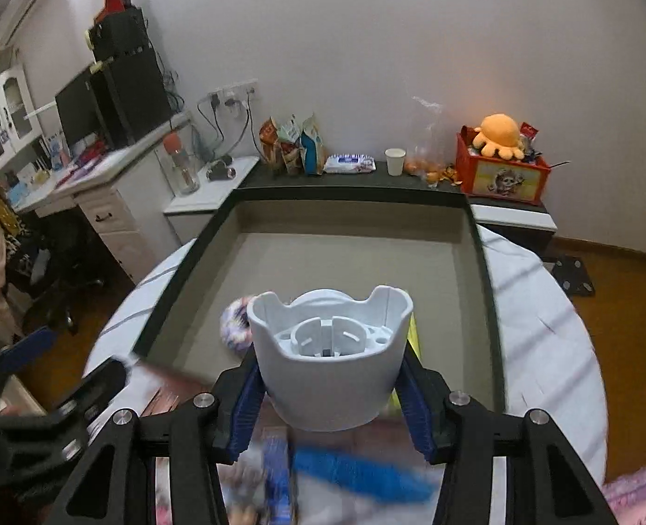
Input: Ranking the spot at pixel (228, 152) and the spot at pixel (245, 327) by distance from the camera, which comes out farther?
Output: The spot at pixel (228, 152) is the farther one.
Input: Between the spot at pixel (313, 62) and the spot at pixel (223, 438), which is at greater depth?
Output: The spot at pixel (313, 62), by depth.
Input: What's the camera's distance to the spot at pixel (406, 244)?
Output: That's 0.318 metres.
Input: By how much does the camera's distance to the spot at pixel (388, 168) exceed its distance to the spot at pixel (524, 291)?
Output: It's 0.790 metres farther away.
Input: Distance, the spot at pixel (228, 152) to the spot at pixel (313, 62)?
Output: Around 0.575 metres, point to point.
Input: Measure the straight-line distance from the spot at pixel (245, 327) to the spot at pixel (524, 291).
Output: Just about 0.281 metres.
